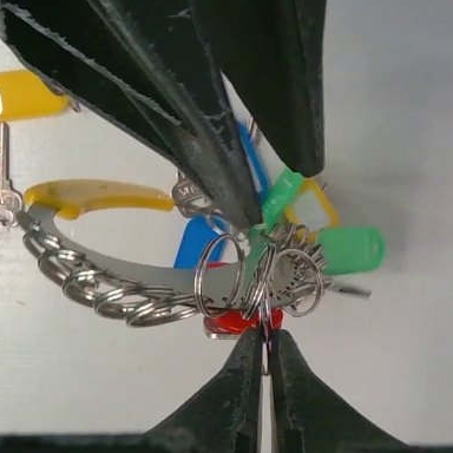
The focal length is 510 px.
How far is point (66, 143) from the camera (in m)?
0.257
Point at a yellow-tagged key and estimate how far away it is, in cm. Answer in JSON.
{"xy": [8, 96], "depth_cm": 24.2}
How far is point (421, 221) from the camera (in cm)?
28.7
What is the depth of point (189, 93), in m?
0.106
